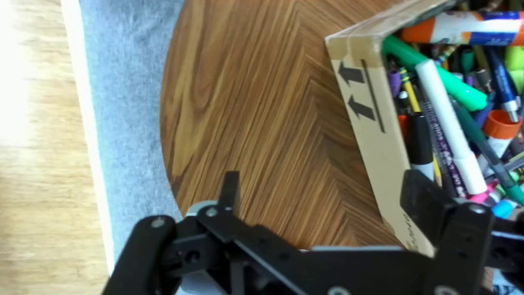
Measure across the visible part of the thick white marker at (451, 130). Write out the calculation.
Physical span: about 13.2 cm
Opposite edges: (424, 62), (477, 193)
Apparent span = sqrt((477 - 424)^2 + (193 - 62)^2) = 141 px
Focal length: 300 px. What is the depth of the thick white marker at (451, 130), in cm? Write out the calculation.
Depth = focal length * physical span / apparent span = 300 * 13.2 / 141 = 28.1 cm
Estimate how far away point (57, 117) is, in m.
1.06
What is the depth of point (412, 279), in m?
0.08
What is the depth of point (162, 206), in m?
0.85
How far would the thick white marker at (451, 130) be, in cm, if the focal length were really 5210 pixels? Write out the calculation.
Depth = focal length * physical span / apparent span = 5210 * 13.2 / 141 = 487.7 cm
